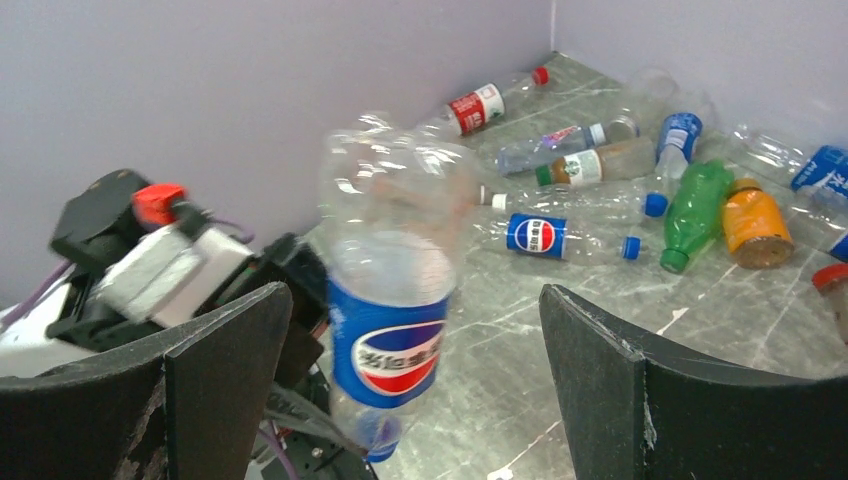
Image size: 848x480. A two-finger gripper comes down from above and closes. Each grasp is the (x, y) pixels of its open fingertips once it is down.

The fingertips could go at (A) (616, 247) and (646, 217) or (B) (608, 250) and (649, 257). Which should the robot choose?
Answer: B

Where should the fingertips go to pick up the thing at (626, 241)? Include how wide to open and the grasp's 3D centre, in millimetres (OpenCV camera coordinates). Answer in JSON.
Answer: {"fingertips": [[611, 253], [645, 259]], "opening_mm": 43, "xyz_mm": [266, 25, 586]}

